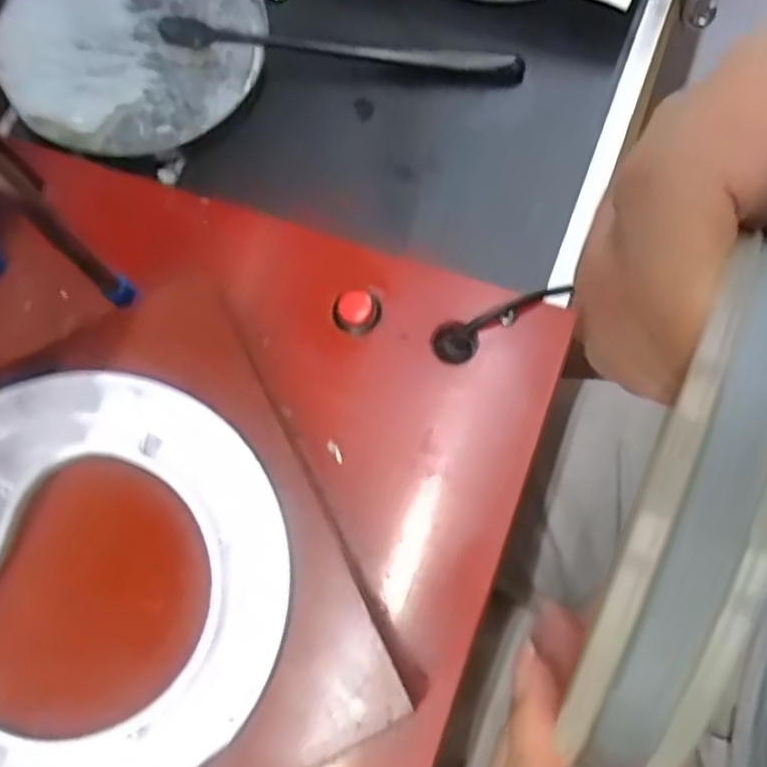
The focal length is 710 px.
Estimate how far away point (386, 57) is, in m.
0.34
